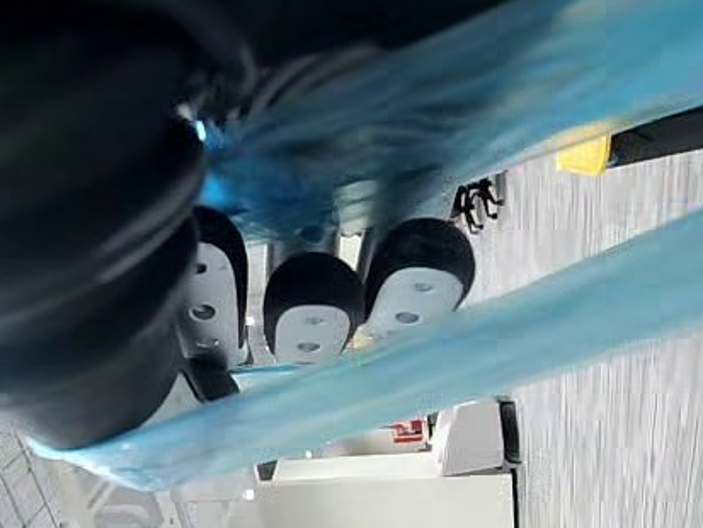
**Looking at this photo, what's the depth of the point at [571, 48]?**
7.2 cm.

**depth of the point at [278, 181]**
7.8 cm.

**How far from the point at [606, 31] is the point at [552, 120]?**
1.2 cm.

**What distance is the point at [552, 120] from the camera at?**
8.2 cm.

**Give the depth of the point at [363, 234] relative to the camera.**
9.4 cm.

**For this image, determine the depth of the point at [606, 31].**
7.3 cm.

